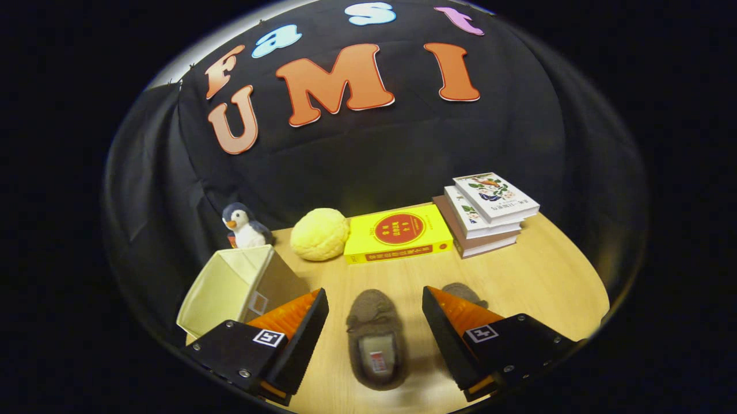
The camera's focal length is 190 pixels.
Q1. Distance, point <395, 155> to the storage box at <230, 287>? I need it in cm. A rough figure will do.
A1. 65 centimetres

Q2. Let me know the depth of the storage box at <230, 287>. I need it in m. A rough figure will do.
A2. 0.32 metres

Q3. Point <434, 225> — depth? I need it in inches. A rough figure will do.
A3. 18 inches

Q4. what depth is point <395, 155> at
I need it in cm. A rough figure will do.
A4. 59 centimetres

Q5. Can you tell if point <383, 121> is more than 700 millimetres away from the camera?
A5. nope

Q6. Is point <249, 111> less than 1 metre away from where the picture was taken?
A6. yep

